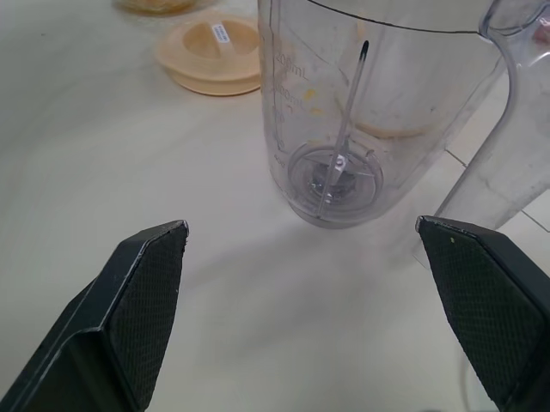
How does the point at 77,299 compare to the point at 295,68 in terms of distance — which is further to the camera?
the point at 295,68

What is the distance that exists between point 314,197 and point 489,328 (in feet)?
0.508

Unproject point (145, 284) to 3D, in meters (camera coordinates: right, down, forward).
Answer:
(-0.026, 0.017, 0.070)

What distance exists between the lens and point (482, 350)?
72 millimetres

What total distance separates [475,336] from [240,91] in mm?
299

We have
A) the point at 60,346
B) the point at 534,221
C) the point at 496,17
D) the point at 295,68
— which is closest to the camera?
the point at 60,346

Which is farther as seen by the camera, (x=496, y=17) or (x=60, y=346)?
(x=496, y=17)

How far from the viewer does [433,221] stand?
0.095 m

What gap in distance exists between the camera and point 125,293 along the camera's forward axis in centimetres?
6.3

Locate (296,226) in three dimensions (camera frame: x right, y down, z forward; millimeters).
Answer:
(20, 15, 247)

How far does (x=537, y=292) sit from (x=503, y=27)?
77mm

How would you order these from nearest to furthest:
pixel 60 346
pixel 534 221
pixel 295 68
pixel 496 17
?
1. pixel 60 346
2. pixel 496 17
3. pixel 295 68
4. pixel 534 221

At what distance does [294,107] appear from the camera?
0.550 ft

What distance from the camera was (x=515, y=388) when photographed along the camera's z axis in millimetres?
63

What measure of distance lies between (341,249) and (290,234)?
0.038m

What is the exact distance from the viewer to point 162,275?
0.080 m

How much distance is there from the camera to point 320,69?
131 mm

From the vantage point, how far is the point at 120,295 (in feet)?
0.203

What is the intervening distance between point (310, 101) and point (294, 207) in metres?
0.109

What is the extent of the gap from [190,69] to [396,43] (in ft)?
0.847

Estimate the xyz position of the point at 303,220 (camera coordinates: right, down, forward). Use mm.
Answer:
(25, 11, 251)

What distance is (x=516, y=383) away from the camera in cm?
6.2

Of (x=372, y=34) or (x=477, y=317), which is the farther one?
(x=372, y=34)
